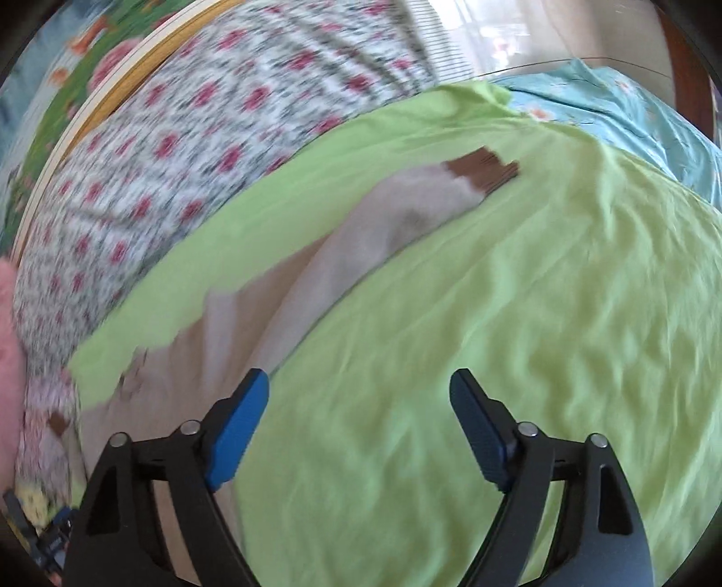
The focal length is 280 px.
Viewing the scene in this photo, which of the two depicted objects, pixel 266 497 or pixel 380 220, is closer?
pixel 266 497

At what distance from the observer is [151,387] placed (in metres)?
0.320

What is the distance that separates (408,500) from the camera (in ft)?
0.408

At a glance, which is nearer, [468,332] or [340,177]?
[468,332]

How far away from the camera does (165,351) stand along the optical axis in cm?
36.1

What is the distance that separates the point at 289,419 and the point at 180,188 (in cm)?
40.6

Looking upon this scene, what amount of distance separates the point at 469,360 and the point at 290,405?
0.452 ft

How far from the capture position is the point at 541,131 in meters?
0.274

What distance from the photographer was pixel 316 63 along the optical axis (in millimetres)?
341

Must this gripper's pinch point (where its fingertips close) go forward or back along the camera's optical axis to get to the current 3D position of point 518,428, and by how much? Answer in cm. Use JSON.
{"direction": "back", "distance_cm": 6.2}

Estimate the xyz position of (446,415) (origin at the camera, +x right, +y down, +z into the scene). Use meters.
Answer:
(0.052, 0.069, 0.146)

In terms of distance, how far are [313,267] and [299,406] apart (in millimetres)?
120

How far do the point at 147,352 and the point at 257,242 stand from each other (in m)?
0.291

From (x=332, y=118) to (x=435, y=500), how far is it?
0.498m

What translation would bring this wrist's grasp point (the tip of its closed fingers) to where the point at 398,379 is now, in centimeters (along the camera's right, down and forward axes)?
(2.6, 1.8, 4.5)

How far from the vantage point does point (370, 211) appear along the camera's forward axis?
0.246 m

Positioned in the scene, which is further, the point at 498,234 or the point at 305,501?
the point at 498,234

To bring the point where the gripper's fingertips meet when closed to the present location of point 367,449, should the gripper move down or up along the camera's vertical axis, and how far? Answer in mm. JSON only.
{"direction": "down", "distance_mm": 59}

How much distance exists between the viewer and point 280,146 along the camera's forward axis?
1.294 ft

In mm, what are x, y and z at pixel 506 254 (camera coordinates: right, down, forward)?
(112, -31, 187)

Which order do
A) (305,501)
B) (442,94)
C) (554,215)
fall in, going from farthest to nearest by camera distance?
(442,94) > (554,215) > (305,501)

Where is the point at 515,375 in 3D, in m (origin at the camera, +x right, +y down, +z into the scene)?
(0.093, 0.046, 0.139)

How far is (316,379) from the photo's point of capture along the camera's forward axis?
0.678 ft

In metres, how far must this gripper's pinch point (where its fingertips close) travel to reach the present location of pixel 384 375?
0.057

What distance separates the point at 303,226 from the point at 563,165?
0.330m

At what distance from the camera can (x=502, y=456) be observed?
0.203 ft

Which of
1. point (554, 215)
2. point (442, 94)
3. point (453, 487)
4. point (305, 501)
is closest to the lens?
point (453, 487)
